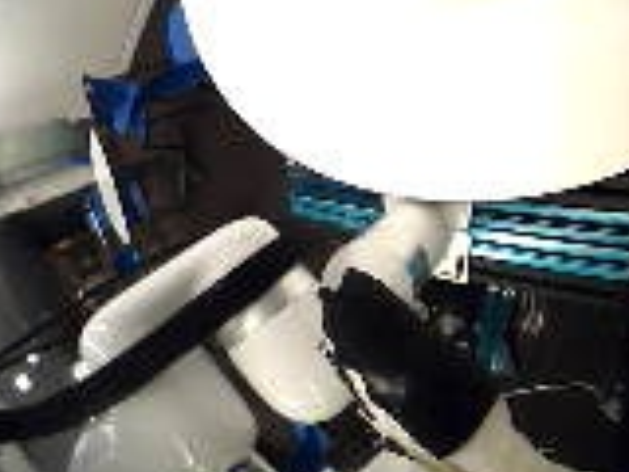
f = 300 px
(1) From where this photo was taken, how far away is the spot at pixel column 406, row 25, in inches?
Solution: 10.7 in
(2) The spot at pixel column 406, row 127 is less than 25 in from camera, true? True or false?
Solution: true
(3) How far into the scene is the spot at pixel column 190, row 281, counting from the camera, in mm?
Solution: 219 mm
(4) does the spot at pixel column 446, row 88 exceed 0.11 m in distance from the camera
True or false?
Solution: true
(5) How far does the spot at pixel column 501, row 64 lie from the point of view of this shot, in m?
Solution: 0.227 m
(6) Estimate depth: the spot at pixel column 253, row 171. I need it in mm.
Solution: 1991 mm
